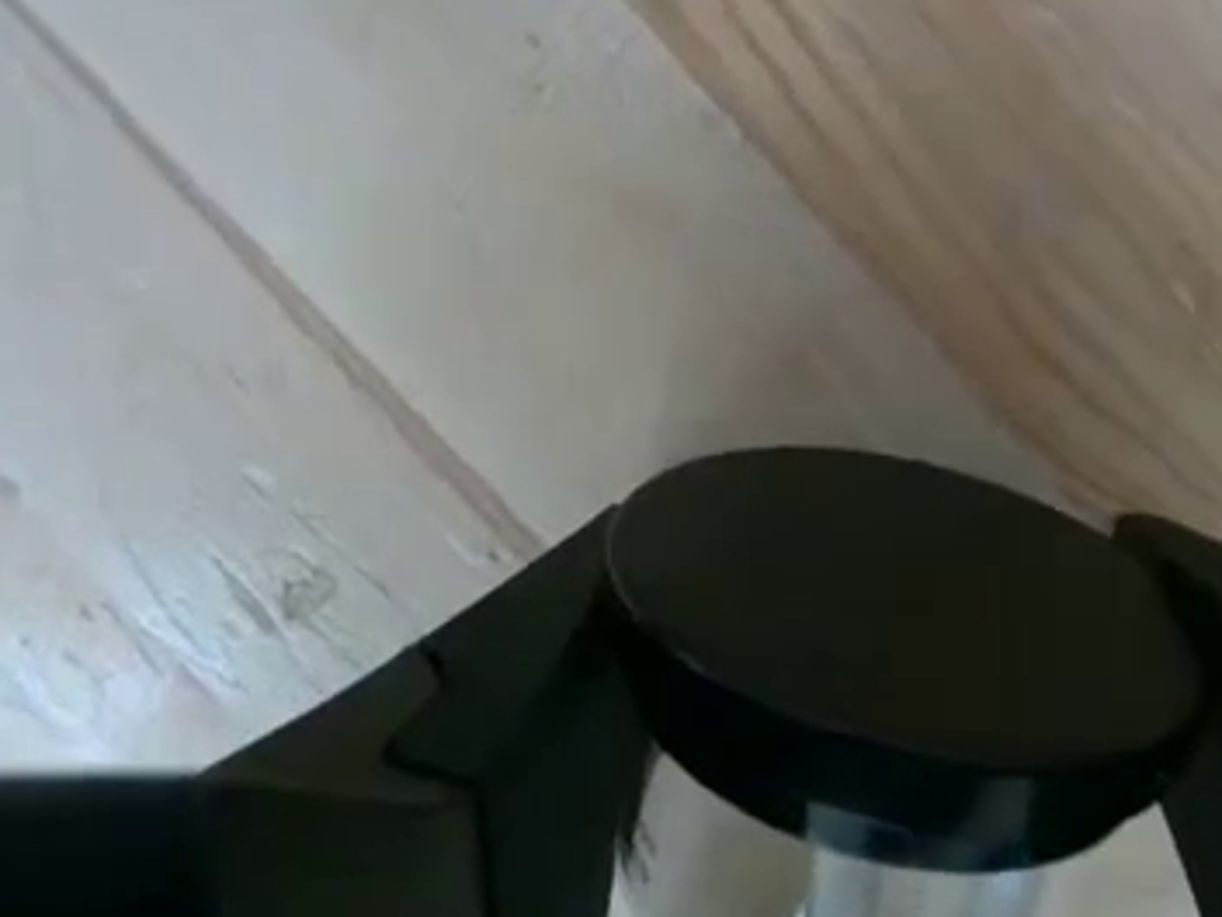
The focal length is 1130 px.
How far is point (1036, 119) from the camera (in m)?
0.100
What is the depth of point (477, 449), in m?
0.115
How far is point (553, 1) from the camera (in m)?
0.102
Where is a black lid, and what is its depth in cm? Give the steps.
Location: (911, 668)
Edges: (609, 565), (1175, 754)
Apparent size = sqrt((1175 - 609)**2 + (754 - 565)**2) = 597 px
Actual size ~ 4.3 cm
Distance from the camera = focal length * actual size / apparent size = 1130 * 4.3 / 597 = 8.1 cm
